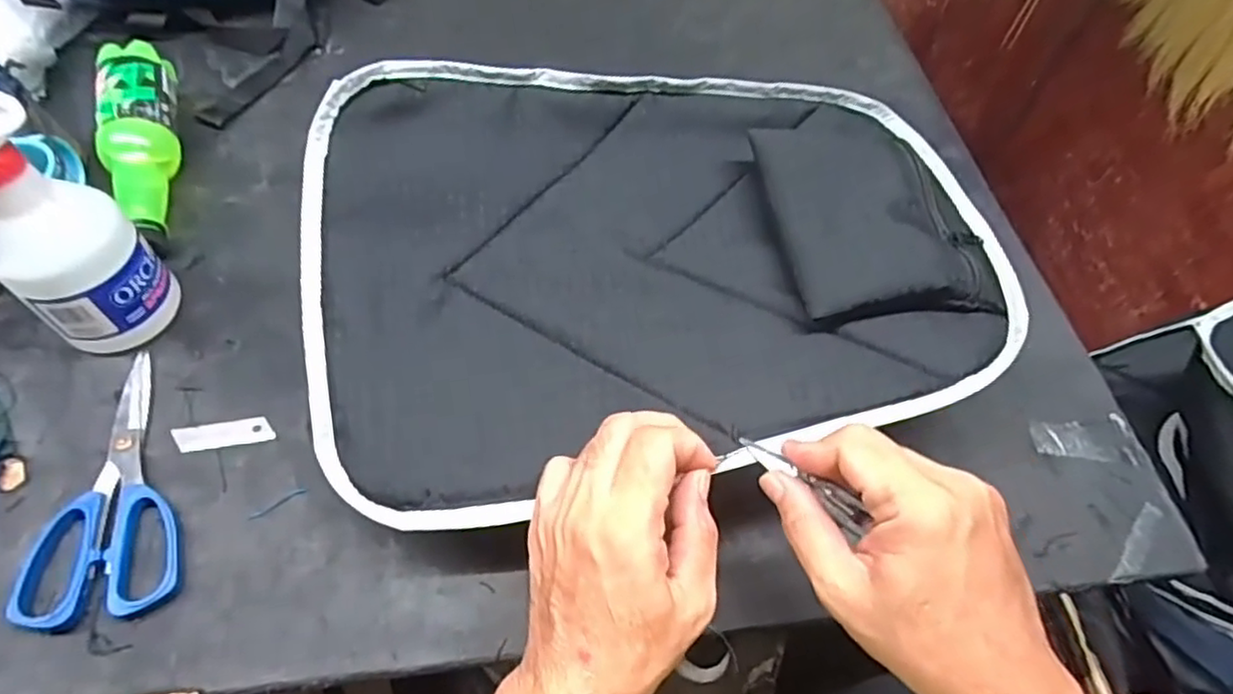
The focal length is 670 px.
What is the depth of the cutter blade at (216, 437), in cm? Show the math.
Edges: (174, 441), (272, 427)
Actual span across the view ~ 6.5 cm
Span in the image = sqrt((272 - 174)**2 + (441 - 427)**2) = 99 px
Distance = focal length * actual span / span in the image = 670 * 6.5 / 99 = 44.0 cm
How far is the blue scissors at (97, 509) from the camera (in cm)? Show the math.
Edges: (149, 353), (5, 619)
Actual span across the view ~ 18.5 cm
Span in the image = sqrt((149 - 5)**2 + (619 - 353)**2) = 302 px
Distance = focal length * actual span / span in the image = 670 * 18.5 / 302 = 41.0 cm
